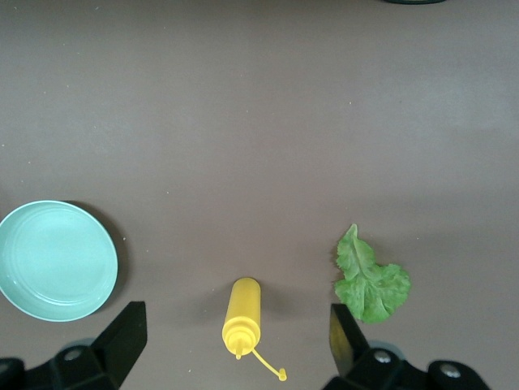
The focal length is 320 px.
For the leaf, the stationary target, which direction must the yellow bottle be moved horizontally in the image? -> right
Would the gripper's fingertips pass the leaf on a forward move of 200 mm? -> no
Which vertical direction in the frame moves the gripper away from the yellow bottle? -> up
